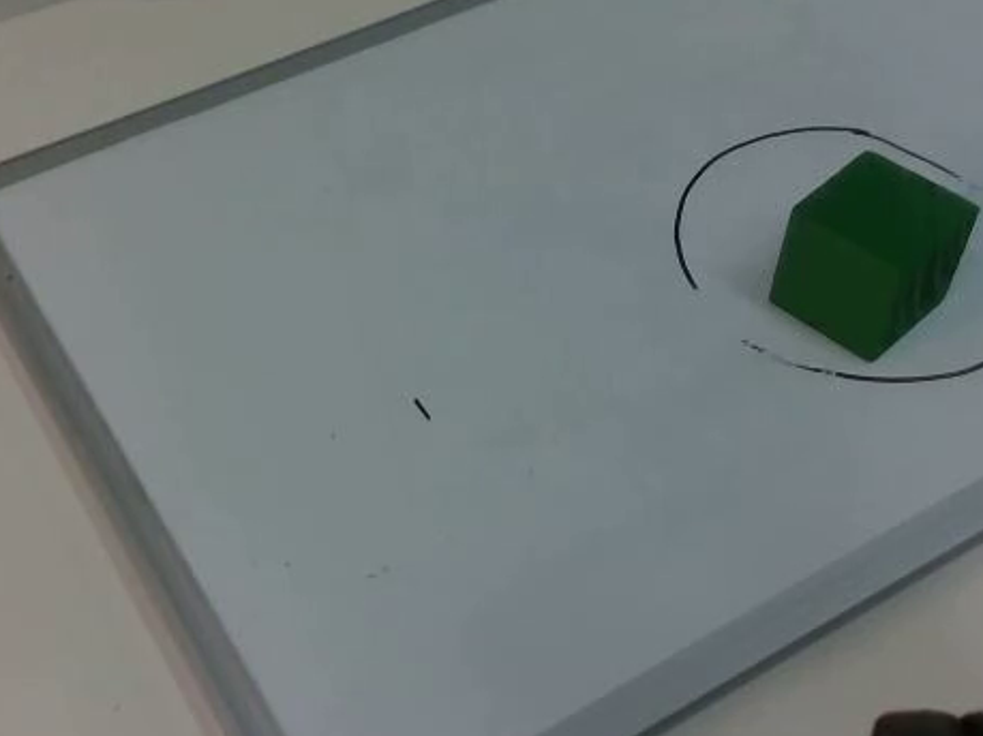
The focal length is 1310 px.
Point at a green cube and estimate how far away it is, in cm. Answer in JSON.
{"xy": [870, 253], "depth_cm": 48.2}
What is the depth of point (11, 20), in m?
0.693
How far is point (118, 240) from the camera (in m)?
0.577
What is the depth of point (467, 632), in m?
0.442
